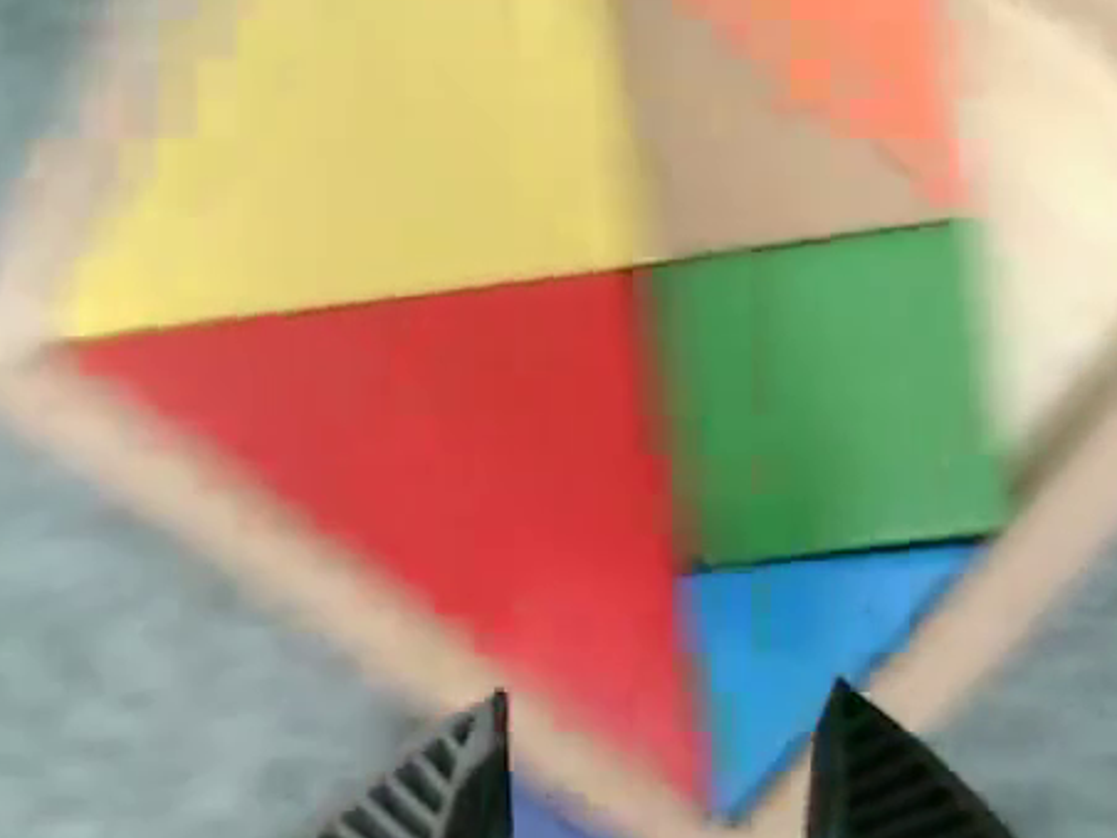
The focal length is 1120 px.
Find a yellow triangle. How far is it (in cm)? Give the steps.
Position in the image: (366, 139)
Endpoints: (119, 165), (624, 100)
Apparent span = √((624 - 119)² + (165 - 100)²) = 509 px
Actual span ≈ 5.1 cm
Depth = focal length × actual span / apparent span = 1120 × 5.1 / 509 = 11.2 cm
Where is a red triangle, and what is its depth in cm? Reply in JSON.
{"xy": [460, 436], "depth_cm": 11.9}
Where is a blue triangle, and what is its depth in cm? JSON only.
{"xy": [784, 629], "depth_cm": 12.8}
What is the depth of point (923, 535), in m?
0.122
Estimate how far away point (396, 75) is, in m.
0.107
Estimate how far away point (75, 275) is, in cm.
11.8
